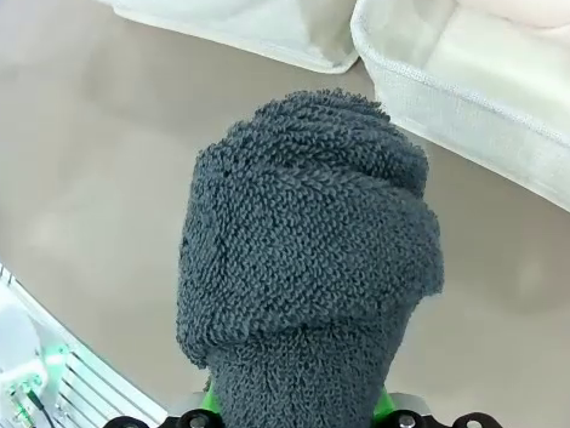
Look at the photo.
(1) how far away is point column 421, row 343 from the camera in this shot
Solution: That's 30.6 centimeters.
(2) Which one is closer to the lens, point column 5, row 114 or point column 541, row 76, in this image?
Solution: I'd say point column 541, row 76.
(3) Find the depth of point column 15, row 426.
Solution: Somewhere near 62.7 centimeters.
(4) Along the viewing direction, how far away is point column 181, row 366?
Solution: 37.5 centimeters, roughly.
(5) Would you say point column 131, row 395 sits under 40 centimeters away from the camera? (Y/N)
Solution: N
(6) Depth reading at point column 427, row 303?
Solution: Roughly 30.6 centimeters.
